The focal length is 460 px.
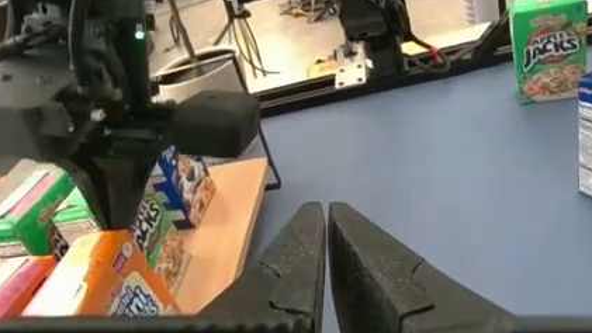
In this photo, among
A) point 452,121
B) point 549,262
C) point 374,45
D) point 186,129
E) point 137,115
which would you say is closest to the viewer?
point 186,129

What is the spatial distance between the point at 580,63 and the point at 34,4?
1.803ft

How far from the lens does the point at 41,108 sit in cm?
20.0

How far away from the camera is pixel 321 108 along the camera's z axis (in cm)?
71.2

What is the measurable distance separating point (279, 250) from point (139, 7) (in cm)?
21.1

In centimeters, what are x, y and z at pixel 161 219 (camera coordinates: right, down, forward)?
(-11.9, 4.7, 40.2)

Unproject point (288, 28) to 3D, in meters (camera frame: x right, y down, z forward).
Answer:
(-0.060, -1.124, 3.660)

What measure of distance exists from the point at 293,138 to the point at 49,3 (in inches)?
18.16

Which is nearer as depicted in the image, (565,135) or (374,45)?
(565,135)

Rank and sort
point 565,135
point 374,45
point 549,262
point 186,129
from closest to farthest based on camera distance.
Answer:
point 186,129, point 549,262, point 565,135, point 374,45

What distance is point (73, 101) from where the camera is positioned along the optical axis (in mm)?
210

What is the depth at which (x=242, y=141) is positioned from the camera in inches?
9.66

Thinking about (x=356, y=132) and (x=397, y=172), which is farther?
(x=356, y=132)

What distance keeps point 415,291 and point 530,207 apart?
1.364 ft

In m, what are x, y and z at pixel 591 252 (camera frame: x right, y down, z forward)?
(0.237, 0.069, 0.374)

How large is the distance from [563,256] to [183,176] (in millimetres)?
349

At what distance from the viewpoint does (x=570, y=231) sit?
0.396m

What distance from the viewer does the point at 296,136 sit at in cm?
66.4

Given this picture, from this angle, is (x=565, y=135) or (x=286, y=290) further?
(x=565, y=135)

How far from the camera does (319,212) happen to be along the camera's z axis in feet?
0.327

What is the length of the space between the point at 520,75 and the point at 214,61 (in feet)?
1.256

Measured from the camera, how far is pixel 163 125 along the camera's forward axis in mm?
260

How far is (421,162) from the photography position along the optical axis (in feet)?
1.741
